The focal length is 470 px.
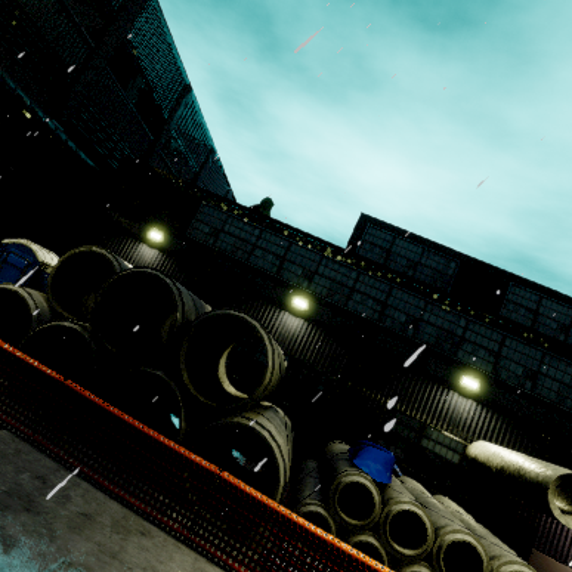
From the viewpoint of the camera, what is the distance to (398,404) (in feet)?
53.9

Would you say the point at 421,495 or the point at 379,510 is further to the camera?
the point at 421,495

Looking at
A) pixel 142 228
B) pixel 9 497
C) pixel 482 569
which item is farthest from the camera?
pixel 142 228

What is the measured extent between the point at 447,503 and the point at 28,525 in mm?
12178

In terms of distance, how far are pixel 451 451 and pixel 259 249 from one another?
357 inches

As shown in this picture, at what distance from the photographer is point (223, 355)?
14625 millimetres

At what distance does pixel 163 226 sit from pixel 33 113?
602 centimetres

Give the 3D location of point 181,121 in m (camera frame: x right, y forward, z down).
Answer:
(-6.49, 27.53, -10.19)

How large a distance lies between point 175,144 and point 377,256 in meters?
15.4

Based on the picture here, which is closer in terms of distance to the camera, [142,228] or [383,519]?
[383,519]

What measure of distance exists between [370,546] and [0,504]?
8.83 metres

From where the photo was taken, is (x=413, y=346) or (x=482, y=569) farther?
(x=413, y=346)

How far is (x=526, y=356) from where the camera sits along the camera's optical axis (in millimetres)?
16697

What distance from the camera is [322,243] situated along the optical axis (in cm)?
1733

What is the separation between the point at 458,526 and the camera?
35.0 ft

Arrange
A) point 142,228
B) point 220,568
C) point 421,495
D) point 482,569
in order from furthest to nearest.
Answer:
point 142,228
point 421,495
point 482,569
point 220,568

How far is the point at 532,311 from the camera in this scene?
1994 centimetres

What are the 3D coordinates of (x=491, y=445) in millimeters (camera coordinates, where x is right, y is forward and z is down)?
(5848, 15074, 4452)

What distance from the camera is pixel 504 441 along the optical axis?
1614cm

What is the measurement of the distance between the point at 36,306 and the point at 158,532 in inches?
249

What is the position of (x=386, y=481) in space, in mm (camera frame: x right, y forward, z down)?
(2114, 11226, 4132)

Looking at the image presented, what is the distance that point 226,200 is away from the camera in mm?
17756

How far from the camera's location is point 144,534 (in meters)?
7.09
